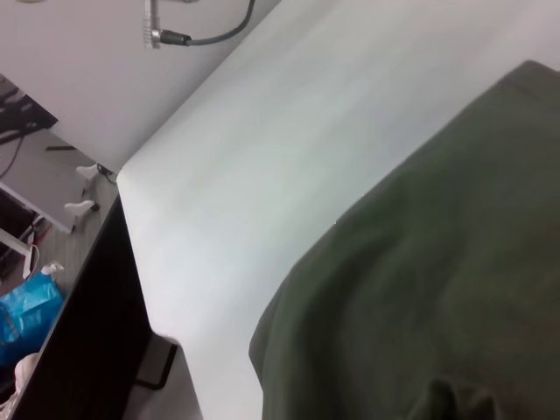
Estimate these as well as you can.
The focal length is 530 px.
Depth of the spot at pixel <65, 246> from the viewer? 118.8 inches
Compare the depth of the spot at pixel <192, 197> and the spot at pixel <58, 291>. Which is farther? the spot at pixel <58, 291>
Given the spot at pixel <488, 382> and the spot at pixel <196, 347>, return the one closer to the camera. the spot at pixel <488, 382>
From this vantage point, how far off is the spot at pixel <60, 227>? 120.6 inches
Q: distance between the spot at pixel <58, 291> and the spot at pixel <60, 227>? 26.7 inches
camera to the spot at pixel <160, 308> distance pls 18.2 inches
